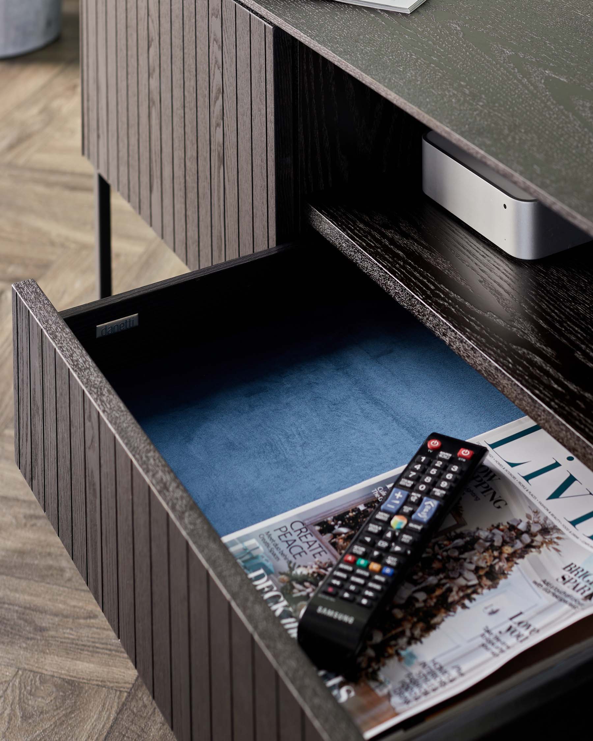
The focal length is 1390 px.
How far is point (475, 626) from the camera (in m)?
1.00
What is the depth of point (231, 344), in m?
1.28
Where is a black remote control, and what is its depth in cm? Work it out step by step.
Location: (384, 550)
Opposite edges: (313, 659), (460, 442)
Size in pixels = √((460 - 313)² + (659 - 442)²) = 262 px
Real size ≈ 19.3 cm
Depth = focal length · real size / size in pixels = 1390 · 19.3 / 262 = 102.4 cm
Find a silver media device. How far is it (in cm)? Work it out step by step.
Location: (493, 202)
Opposite edges: (423, 156), (567, 248)
Size in pixels = √((567 - 423)² + (248 - 156)²) = 171 px
Real size ≈ 14.3 cm
Depth = focal length · real size / size in pixels = 1390 · 14.3 / 171 = 116.2 cm
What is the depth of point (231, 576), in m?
0.92
